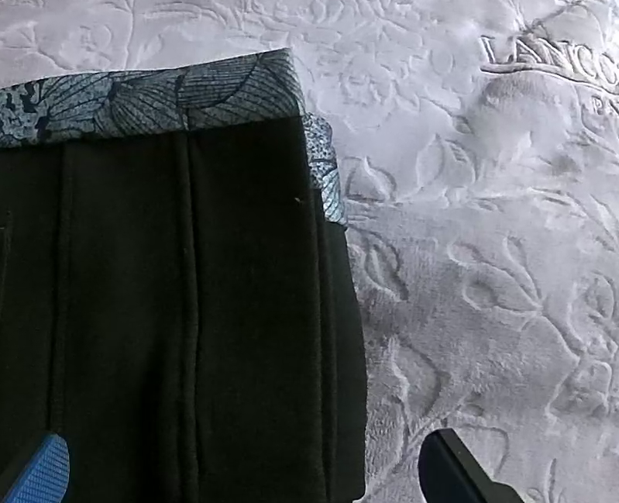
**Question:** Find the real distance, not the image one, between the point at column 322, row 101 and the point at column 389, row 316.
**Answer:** Approximately 12.4 cm

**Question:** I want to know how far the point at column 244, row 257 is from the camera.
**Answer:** Approximately 16.0 cm

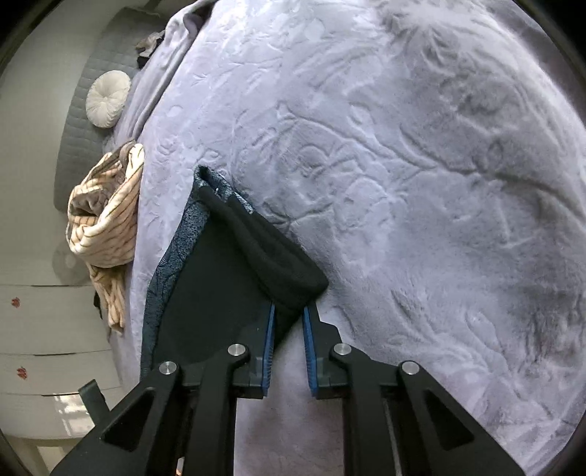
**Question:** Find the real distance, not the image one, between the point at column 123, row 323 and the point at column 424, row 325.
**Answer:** Approximately 69.8 cm

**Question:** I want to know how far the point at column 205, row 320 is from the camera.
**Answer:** Approximately 17.2 cm

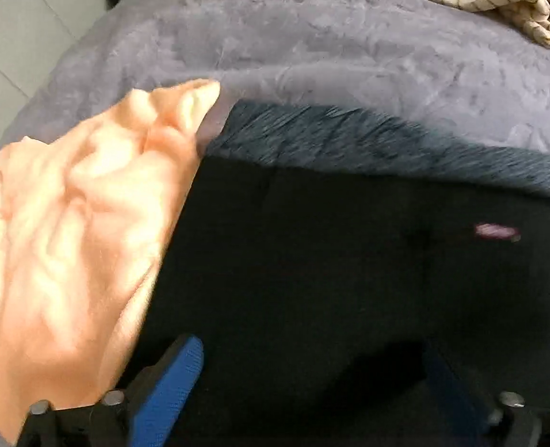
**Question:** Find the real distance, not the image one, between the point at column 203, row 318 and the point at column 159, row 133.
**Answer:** Approximately 13.5 cm

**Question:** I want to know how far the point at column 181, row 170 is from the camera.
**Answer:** Approximately 17.2 cm

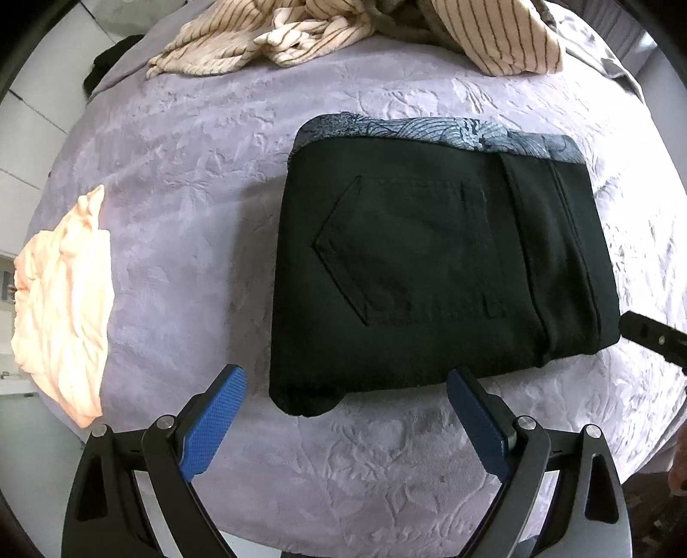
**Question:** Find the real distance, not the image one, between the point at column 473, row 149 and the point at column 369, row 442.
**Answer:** Approximately 24.2 cm

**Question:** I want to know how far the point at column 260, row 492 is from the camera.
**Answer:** Approximately 18.7 cm

